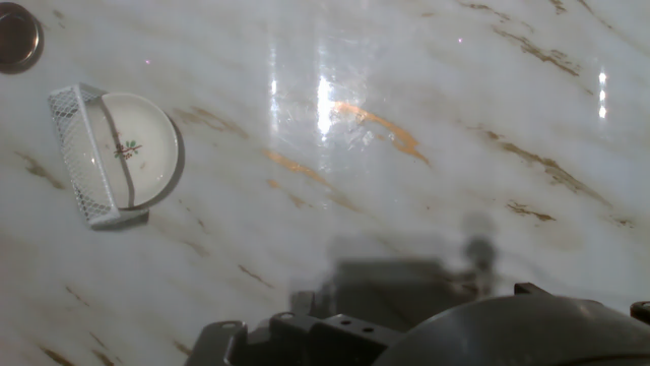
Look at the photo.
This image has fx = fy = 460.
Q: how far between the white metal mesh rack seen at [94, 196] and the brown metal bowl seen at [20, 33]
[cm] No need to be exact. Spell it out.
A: eighteen centimetres
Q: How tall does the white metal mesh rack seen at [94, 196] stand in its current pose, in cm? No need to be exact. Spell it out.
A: six centimetres
